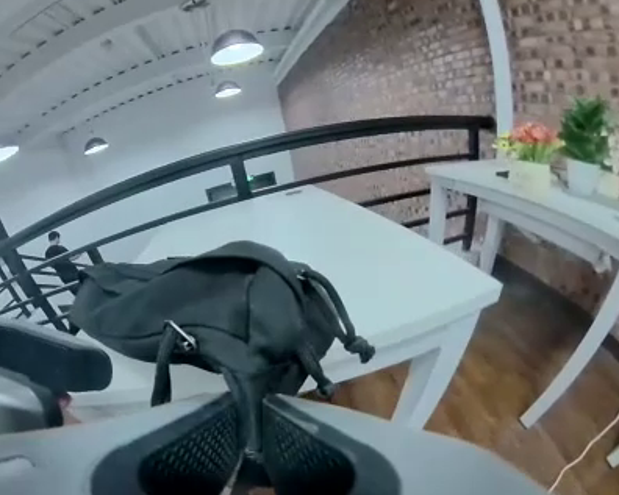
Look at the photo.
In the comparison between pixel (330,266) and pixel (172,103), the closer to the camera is pixel (330,266).
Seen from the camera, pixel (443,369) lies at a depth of 0.32 m.
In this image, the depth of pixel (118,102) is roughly 3.95 m.
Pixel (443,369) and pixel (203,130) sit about 6.48 m from each other.
